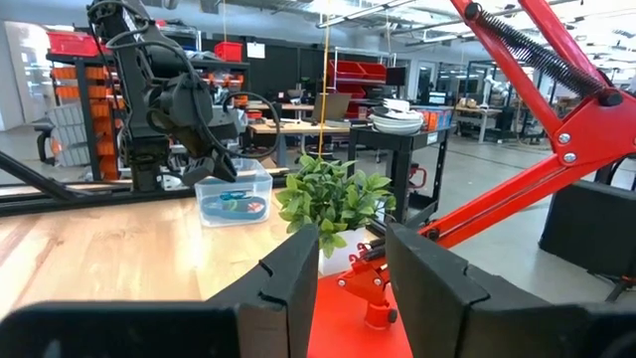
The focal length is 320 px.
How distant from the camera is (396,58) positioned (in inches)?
199.01

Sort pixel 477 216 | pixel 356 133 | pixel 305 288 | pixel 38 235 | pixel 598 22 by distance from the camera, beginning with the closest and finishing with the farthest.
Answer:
pixel 305 288 < pixel 477 216 < pixel 38 235 < pixel 356 133 < pixel 598 22

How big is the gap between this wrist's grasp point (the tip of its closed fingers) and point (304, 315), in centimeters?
3.8

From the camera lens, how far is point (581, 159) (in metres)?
0.207

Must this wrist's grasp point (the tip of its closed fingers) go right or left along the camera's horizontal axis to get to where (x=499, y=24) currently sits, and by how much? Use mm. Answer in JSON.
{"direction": "right", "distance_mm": 106}

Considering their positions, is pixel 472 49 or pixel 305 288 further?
pixel 472 49

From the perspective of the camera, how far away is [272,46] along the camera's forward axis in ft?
14.480

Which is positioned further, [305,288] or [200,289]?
[200,289]

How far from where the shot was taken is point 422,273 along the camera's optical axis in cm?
7.6

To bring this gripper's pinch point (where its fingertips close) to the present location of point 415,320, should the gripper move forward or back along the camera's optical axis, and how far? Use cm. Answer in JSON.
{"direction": "back", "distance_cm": 2.8}

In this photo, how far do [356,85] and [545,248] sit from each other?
10.732 ft

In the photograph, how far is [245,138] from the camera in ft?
7.428

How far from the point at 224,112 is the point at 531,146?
234.70 inches

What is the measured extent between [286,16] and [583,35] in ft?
13.921

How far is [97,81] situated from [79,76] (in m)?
0.101

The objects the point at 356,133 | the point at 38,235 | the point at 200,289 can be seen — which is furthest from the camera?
the point at 356,133

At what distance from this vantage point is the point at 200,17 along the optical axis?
455.4 cm

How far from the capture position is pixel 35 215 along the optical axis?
567mm

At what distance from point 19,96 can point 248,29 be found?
3.277 meters

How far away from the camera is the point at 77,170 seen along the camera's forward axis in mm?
2650

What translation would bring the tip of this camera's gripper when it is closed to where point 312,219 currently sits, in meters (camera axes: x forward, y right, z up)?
(0.266, -0.019, -0.026)

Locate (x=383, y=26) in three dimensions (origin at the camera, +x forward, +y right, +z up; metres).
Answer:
(4.998, 0.981, 2.405)

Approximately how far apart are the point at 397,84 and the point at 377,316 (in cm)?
484.4

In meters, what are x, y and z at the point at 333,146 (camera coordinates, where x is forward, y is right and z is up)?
(3.629, 0.149, 0.383)

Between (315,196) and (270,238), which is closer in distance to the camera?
(315,196)

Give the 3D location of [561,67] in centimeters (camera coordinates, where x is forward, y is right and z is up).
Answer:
(19.8, 15.0, 7.0)

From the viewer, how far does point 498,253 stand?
2.190 metres
